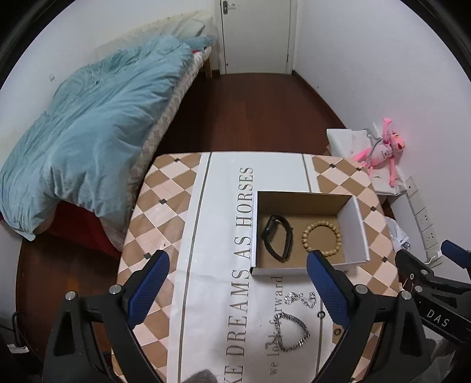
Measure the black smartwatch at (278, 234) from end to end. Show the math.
Physical span ≈ 7.0 cm
Endpoints: (272, 256), (283, 217)
Span in pixels = √((283 − 272)² + (256 − 217)²) = 41 px
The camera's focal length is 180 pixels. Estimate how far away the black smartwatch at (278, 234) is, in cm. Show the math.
Depth = focal length × physical span ÷ span in pixels = 180 × 7.0 ÷ 41 = 30.7 cm
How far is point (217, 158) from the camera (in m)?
0.421
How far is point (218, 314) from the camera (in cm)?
24.3
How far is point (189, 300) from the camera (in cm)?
25.6
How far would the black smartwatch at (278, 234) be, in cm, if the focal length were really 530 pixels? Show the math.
Depth = focal length × physical span ÷ span in pixels = 530 × 7.0 ÷ 41 = 90.5 cm
